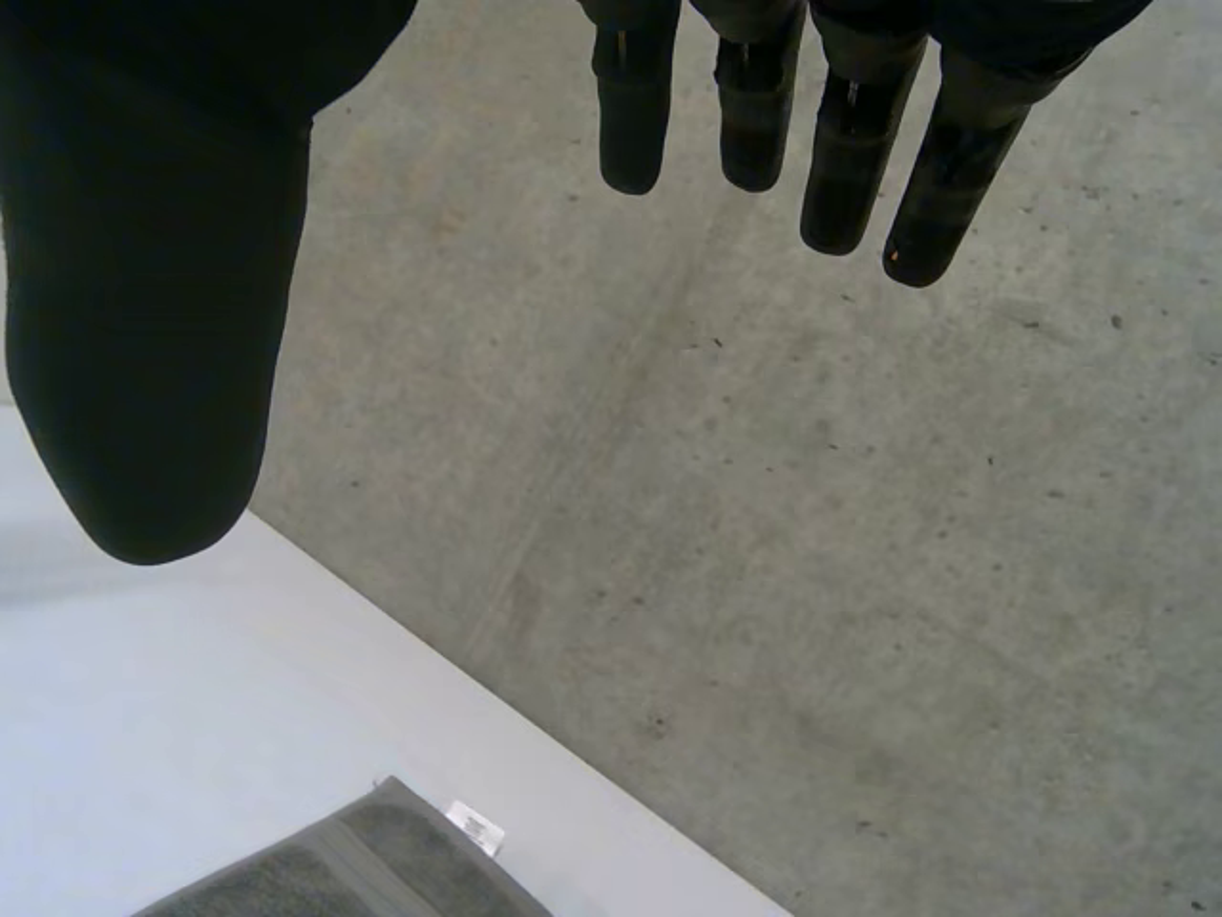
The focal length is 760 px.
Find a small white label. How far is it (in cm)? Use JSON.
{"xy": [485, 835], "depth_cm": 54.0}
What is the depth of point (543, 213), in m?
0.79
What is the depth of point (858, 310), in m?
0.69
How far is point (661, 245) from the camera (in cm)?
75.3
